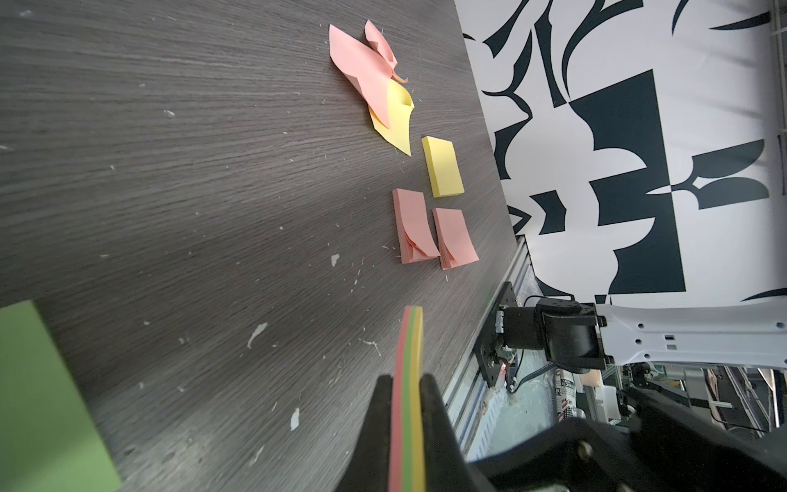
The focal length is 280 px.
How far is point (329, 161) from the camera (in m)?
0.234
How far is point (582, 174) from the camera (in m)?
0.615
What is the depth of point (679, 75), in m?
0.491
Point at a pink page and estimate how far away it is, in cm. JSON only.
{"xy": [457, 251], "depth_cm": 36.9}
